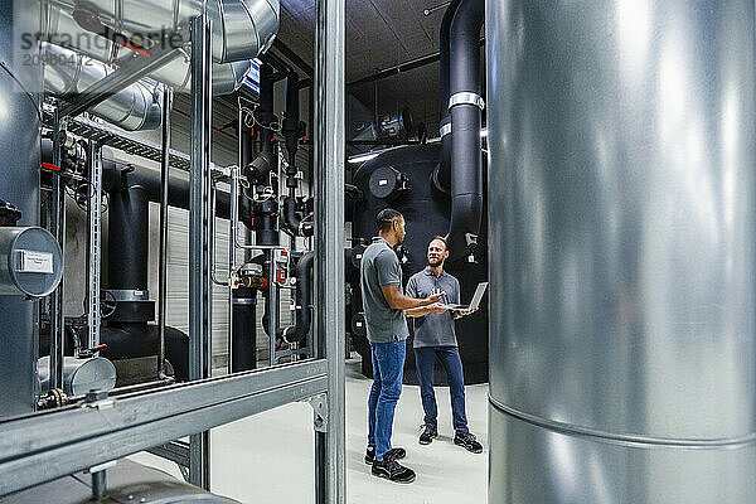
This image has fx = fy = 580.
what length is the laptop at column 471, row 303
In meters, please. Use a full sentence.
The estimated length of the laptop at column 471, row 303 is 0.355 m.
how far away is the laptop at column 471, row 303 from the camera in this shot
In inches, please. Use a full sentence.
Relative to the camera, the laptop at column 471, row 303 sits at a depth of 186.3 in.
